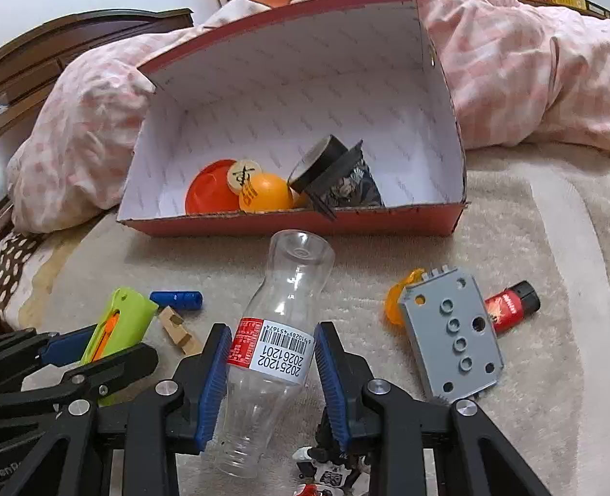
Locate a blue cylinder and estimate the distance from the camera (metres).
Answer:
(178, 301), 0.188 metres

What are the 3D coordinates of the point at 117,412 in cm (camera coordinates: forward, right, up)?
(6.2, -5.1, -4.6)

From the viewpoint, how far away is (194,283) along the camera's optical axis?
214 mm

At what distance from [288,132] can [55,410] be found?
26.3 centimetres

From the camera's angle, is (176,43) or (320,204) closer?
(320,204)

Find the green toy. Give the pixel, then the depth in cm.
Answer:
[124, 317], 13.8 cm

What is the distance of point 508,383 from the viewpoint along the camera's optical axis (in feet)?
0.369

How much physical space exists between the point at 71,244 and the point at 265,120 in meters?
0.341

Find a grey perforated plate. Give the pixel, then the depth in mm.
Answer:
(454, 341), 124 mm

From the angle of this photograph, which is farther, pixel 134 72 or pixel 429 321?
pixel 134 72

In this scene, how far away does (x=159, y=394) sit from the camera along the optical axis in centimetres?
6.8

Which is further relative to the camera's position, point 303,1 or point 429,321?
point 303,1

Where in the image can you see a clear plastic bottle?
(274, 365)

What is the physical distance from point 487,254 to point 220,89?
29.7cm

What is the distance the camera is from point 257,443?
0.097m

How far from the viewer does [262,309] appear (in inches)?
4.22

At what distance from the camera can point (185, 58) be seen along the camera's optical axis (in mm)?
233

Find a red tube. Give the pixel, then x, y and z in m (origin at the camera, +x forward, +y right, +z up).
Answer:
[512,307], at (0.130, 0.113, -0.031)

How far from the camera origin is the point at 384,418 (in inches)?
2.58

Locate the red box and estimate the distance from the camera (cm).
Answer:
[396, 222], 17.7 cm

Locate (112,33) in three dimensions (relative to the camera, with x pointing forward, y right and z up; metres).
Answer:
(0.956, -0.918, 1.089)

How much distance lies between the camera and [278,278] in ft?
0.384

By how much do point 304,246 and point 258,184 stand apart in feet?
0.307
